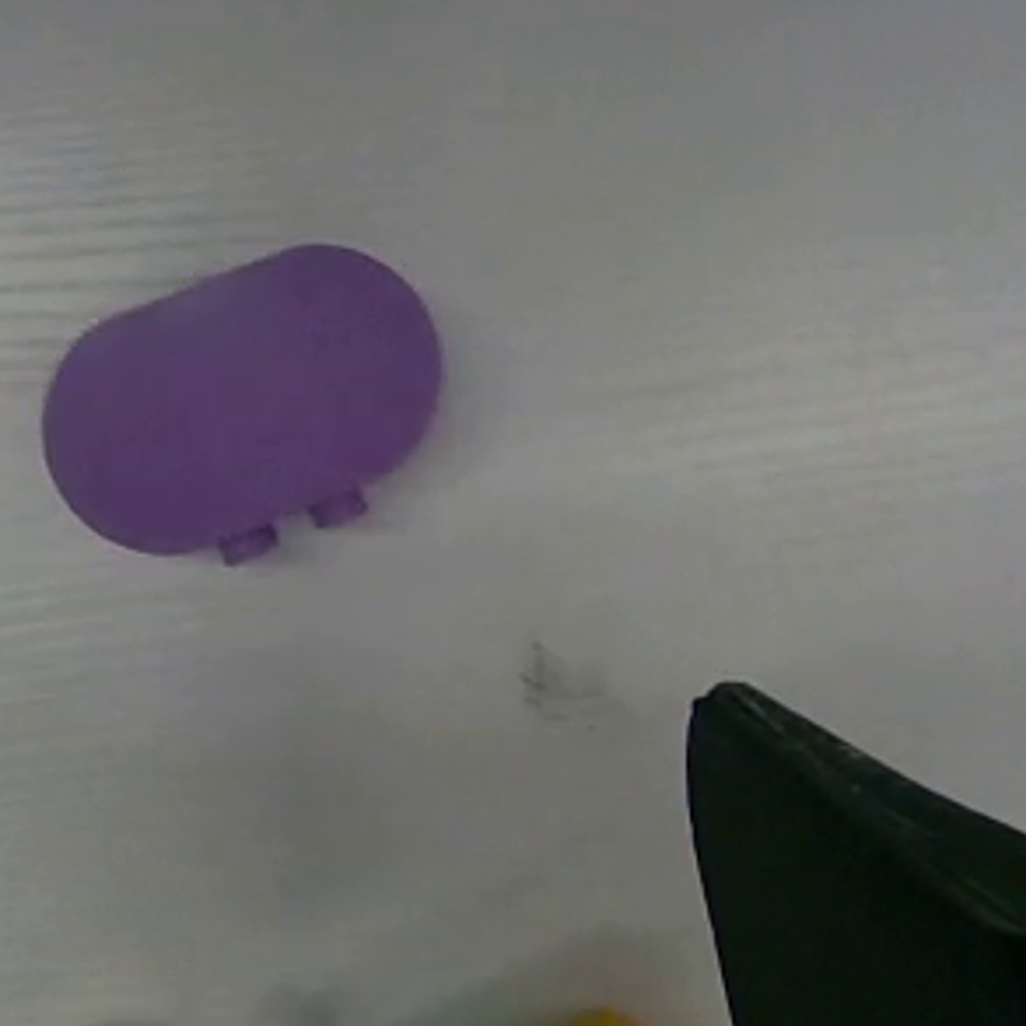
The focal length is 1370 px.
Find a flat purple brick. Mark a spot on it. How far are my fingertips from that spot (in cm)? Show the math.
Where the fingertips would meet: pixel (271, 706), depth ≈ 14.9 cm
Flat purple brick: pixel (243, 400), depth ≈ 20.7 cm
Ahead = object depth - fingertip depth = 20.7 - 14.9 = 5.8 cm
Right of the fingertips ≈ -0.6 cm
Down from the fingertips ≈ -3.9 cm
Total distance = sqrt(ahead^2 + right^2 + down^2) = sqrt(5.8^2 + (-0.6)^2 + (-3.9)^2) = 7.0 cm
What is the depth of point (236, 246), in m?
0.24
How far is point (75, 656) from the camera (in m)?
0.24
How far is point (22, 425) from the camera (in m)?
0.24
